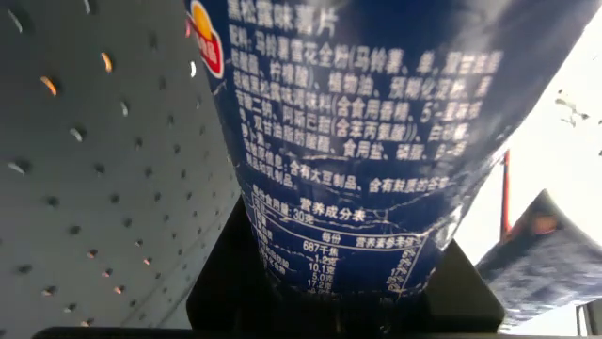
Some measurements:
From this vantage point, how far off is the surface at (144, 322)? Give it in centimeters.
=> It's 25.1 cm away.
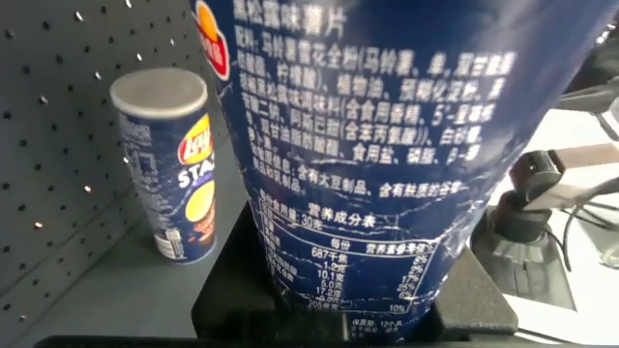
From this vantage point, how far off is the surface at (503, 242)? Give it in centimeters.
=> It's 57.2 cm away.
